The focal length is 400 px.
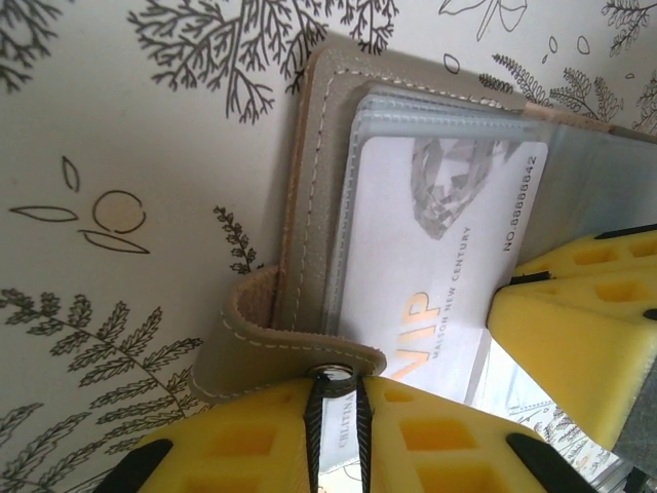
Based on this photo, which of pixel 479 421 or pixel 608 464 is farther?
pixel 608 464

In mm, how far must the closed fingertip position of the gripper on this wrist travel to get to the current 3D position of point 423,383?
30

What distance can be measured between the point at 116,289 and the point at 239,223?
0.93 inches

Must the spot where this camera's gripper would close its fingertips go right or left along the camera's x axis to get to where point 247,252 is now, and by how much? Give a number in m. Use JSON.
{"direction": "left", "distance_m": 0.018}

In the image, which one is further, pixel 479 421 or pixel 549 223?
pixel 549 223

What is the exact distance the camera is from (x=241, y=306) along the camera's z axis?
76 millimetres

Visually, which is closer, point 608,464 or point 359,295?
point 359,295

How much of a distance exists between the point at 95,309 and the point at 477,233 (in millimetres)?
83

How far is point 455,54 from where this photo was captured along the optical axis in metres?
0.085

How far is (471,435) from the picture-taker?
0.064 metres

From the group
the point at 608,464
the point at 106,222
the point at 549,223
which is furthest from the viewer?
the point at 608,464

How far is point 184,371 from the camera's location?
8.0 centimetres

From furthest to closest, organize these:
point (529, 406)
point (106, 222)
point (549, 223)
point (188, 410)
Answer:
point (529, 406) → point (549, 223) → point (188, 410) → point (106, 222)

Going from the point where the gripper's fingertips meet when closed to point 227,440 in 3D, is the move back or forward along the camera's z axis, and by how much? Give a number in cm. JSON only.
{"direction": "back", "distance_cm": 2.6}

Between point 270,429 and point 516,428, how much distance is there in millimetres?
41

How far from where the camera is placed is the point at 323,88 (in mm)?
69

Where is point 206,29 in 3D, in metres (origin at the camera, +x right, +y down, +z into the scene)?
(-0.019, -0.033, 0.060)

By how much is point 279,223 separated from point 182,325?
0.027 m

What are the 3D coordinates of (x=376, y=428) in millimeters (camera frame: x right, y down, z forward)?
(7, 30, 66)

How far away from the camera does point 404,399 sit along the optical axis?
7.6cm

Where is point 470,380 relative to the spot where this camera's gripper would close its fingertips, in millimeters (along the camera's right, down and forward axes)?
(41, 7, 30)

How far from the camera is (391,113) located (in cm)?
7.5

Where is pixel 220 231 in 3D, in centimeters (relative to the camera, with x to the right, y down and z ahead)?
(-2.0, -0.3, 7.3)

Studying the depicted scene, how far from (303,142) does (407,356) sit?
61 millimetres

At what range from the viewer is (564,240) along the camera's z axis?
0.124m

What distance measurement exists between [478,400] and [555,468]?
0.276 ft

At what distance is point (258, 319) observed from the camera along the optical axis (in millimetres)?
80
